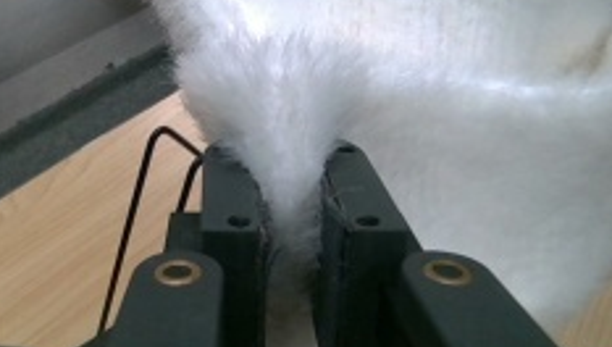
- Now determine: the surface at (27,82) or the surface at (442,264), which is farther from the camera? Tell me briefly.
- The more distant is the surface at (27,82).
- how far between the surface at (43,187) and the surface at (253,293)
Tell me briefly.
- Around 421mm, point to point.
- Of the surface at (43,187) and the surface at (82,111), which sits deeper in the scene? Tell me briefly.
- I'd go with the surface at (82,111).
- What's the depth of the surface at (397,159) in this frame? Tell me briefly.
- It's about 128mm away.
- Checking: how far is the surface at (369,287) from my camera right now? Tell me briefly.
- 80mm, roughly.
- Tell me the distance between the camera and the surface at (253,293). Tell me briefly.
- Looks like 79mm.
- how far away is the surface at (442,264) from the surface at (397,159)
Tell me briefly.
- The distance is about 57mm.
